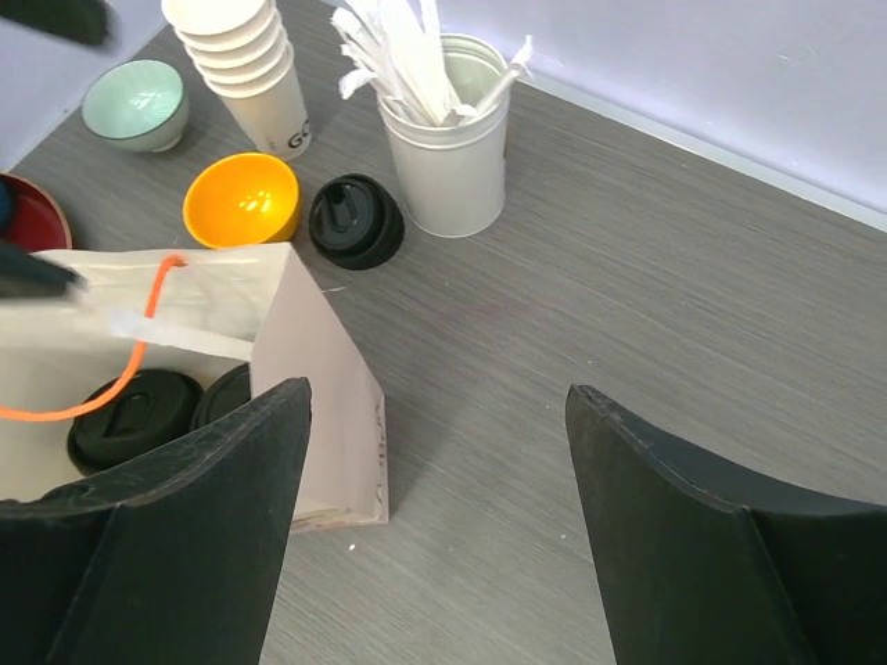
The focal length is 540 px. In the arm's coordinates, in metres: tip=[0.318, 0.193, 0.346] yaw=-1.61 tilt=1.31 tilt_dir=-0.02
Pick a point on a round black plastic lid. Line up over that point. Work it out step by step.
Round black plastic lid: pixel (148, 414)
Where the gripper would land: (468, 520)
Error right in the image: about -0.203 m
Error up in the image: about 0.050 m
Image right, in the arm's axes = (cos(yaw), sin(yaw)) = (cos(-1.61), sin(-1.61)) = (-0.039, -0.999)
Image up, in the arm's axes = (-sin(yaw), cos(yaw)) = (0.999, -0.039)
Move = error right * image right + error up * image up = -0.203 * (-0.039, -0.999) + 0.050 * (0.999, -0.039) = (0.058, 0.201) m
New position = tip + move = (0.318, 0.193) + (0.058, 0.201) = (0.376, 0.394) m
Distance to move = sqrt(0.058^2 + 0.201^2) = 0.209 m
Lined up to begin with (within 0.02 m)? 0.209 >= 0.02, so no
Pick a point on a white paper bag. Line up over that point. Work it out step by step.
White paper bag: pixel (241, 304)
Where the gripper would land: (468, 520)
Error right in the image: about -0.117 m
Error up in the image: about 0.090 m
Image right, in the arm's axes = (cos(yaw), sin(yaw)) = (cos(-1.61), sin(-1.61)) = (-0.039, -0.999)
Image up, in the arm's axes = (-sin(yaw), cos(yaw)) = (0.999, -0.039)
Move = error right * image right + error up * image up = -0.117 * (-0.039, -0.999) + 0.090 * (0.999, -0.039) = (0.094, 0.113) m
New position = tip + move = (0.318, 0.193) + (0.094, 0.113) = (0.412, 0.306) m
Distance to move = sqrt(0.094^2 + 0.113^2) = 0.147 m
Lined up to begin with (within 0.02 m)? 0.147 >= 0.02, so no
